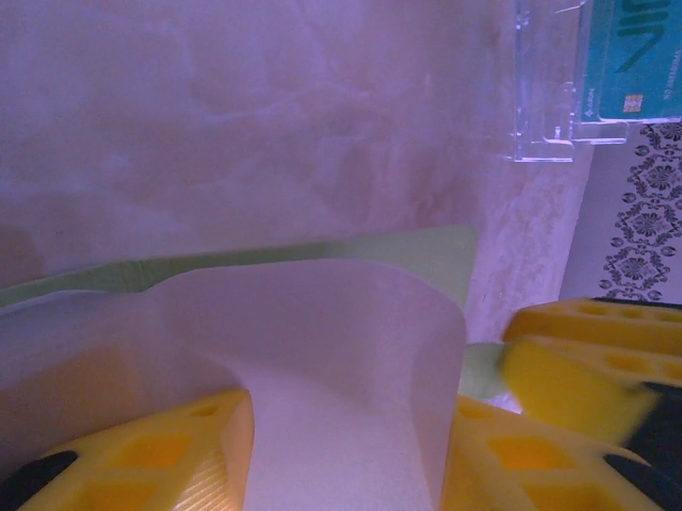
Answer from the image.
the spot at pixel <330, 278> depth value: 5 inches.
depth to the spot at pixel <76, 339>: 3 inches.
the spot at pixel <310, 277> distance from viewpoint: 5 inches.
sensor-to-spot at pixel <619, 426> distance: 4 inches.
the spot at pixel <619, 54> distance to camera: 9 inches.
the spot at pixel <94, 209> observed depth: 3 inches.
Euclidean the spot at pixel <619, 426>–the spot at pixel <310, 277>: 3 inches.
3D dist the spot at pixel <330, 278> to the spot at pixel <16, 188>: 3 inches.
